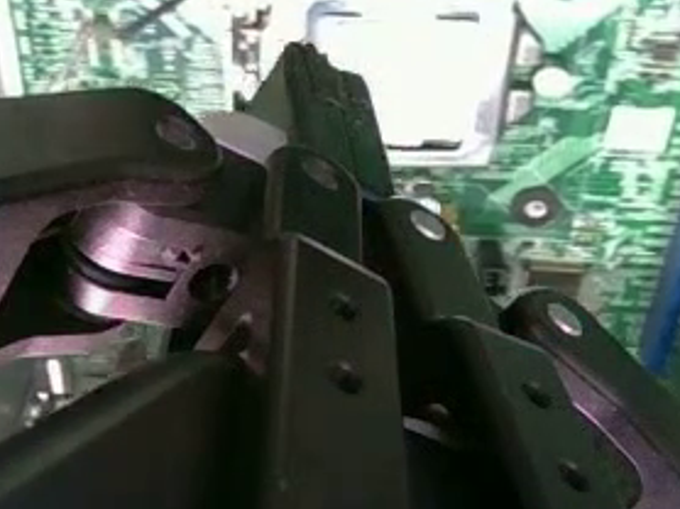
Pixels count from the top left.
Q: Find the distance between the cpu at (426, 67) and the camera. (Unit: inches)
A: 8.3 in
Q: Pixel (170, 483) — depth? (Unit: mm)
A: 75 mm
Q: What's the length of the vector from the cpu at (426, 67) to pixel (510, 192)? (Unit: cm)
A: 4.4 cm
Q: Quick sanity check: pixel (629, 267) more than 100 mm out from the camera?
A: yes
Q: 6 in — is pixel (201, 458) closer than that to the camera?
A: yes
